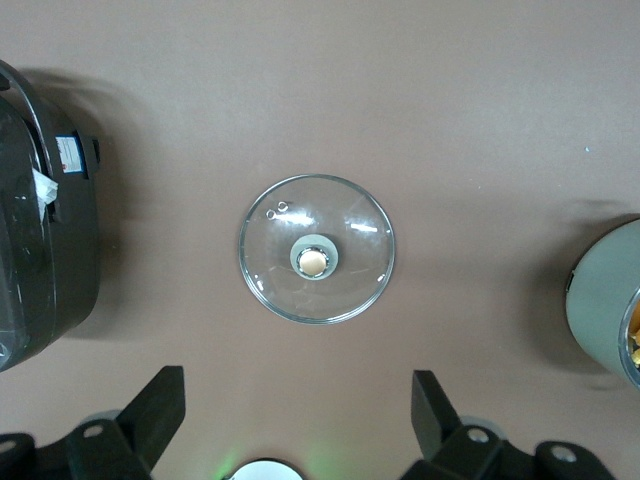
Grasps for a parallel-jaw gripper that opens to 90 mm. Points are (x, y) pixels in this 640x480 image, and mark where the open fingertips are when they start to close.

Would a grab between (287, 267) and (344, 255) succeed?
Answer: Yes

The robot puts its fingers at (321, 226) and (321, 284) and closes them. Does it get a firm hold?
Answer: Yes

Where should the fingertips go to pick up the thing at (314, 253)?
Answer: [[285, 249], [344, 261]]

